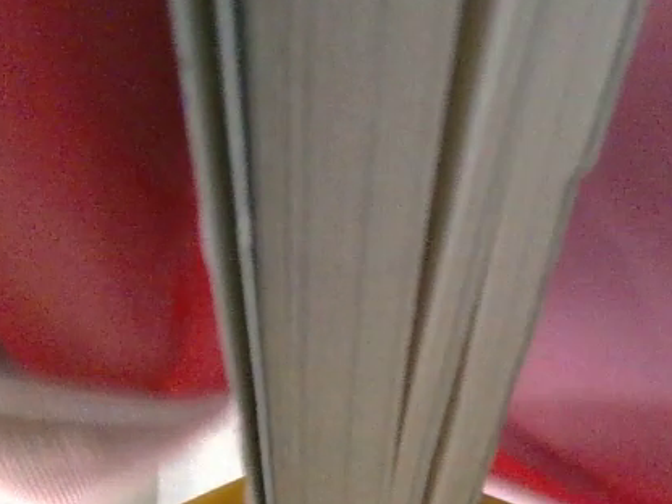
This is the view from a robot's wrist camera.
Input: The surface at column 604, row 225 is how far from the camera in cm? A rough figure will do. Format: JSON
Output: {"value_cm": 16}
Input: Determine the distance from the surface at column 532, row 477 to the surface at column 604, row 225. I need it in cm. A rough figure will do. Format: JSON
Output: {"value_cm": 9}
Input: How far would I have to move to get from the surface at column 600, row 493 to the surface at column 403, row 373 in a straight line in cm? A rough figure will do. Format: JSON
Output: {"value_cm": 16}
